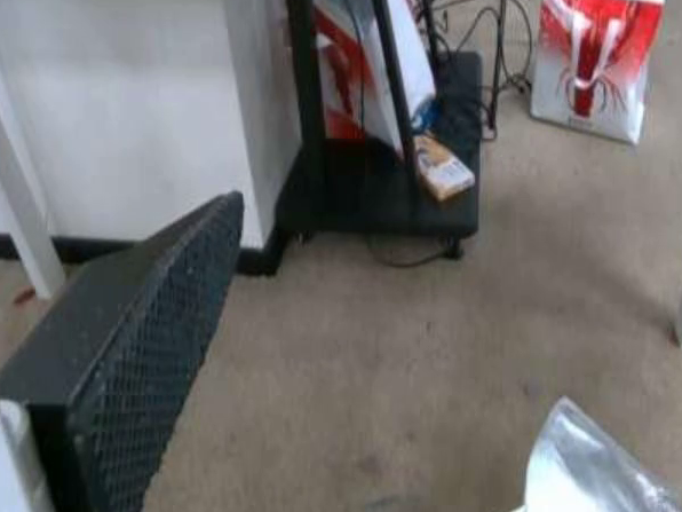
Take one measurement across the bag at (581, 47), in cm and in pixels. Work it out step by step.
Physical size ≈ 26.2 cm
Edges: (539, 40), (647, 59)
Apparent size = √((647 − 539)² + (59 − 40)²) = 110 px
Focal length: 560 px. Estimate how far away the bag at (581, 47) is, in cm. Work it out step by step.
Distance from the camera = focal length × physical size / apparent size = 560 × 26.2 / 110 = 133.4 cm
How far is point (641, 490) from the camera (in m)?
0.48
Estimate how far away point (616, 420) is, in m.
0.87
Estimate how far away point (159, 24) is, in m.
0.91
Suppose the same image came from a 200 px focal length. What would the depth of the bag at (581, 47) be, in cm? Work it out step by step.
Distance from the camera = focal length × physical size / apparent size = 200 × 26.2 / 110 = 47.6 cm
